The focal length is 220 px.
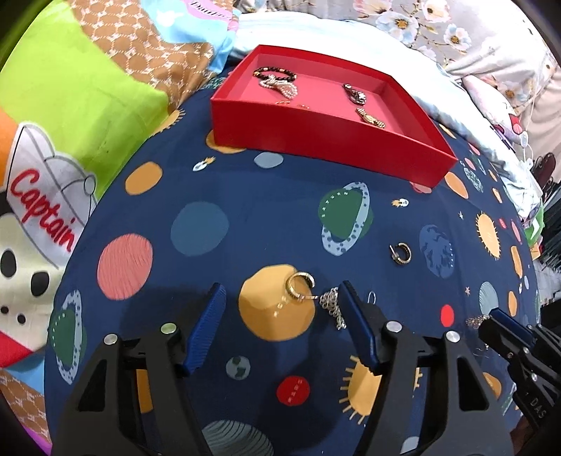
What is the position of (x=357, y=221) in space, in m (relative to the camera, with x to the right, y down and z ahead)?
(0.060, -0.005, 0.163)

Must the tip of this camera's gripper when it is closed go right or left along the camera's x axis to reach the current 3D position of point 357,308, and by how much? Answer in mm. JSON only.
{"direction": "right", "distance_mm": 34}

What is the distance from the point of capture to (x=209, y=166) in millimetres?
171

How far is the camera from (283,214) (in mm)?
156

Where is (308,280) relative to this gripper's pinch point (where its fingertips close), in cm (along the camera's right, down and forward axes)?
(1.8, -0.1, 0.4)

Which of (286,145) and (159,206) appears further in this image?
(286,145)

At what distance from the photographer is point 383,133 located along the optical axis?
15.4cm

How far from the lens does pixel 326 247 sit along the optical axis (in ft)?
0.486

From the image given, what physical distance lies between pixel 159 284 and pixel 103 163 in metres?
0.123

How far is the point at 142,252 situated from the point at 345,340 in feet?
0.479

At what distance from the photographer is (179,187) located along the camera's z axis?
0.514 ft

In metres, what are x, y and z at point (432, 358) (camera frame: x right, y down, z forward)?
(0.060, 0.051, 0.057)

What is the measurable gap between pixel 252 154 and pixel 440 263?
199 millimetres

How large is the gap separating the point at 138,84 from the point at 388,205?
0.287m

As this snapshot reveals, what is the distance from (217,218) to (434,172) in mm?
215

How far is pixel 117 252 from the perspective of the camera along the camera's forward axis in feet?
0.402

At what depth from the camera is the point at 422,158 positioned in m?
0.168

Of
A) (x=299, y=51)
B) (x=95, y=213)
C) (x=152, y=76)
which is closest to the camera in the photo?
(x=95, y=213)

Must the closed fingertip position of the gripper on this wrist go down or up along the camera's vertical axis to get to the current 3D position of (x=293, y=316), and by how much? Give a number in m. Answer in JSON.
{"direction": "down", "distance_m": 0.018}

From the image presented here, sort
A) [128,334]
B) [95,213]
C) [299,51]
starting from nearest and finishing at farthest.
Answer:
[128,334] < [95,213] < [299,51]

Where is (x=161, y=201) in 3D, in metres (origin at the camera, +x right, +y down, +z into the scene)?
(-0.092, -0.021, 0.148)

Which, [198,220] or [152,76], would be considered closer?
[198,220]

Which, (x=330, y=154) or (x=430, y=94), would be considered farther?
(x=430, y=94)

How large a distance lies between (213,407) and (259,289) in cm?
8.1

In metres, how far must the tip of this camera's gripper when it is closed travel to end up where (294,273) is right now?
0.012

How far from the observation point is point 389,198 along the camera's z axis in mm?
181

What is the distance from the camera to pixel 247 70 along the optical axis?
0.238m
